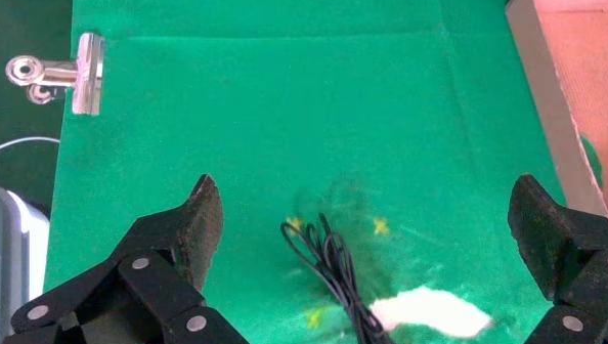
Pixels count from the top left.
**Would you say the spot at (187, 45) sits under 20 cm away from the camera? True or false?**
False

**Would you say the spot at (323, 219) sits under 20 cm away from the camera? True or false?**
False

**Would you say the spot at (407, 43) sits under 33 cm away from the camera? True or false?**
False

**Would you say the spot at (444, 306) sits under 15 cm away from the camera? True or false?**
False

